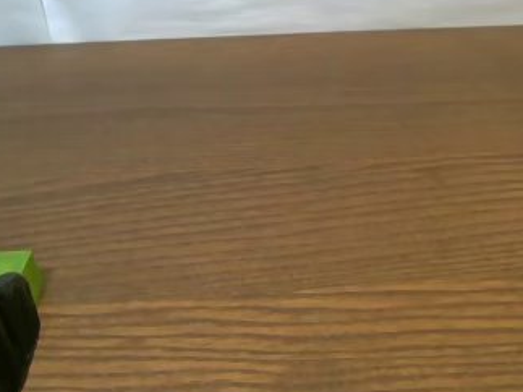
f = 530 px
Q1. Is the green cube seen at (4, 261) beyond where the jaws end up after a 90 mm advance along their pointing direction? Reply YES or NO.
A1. YES

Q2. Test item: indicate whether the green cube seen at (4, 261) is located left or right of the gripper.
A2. Left

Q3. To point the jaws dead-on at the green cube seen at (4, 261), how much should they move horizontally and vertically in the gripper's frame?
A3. 168 mm left, 130 mm down

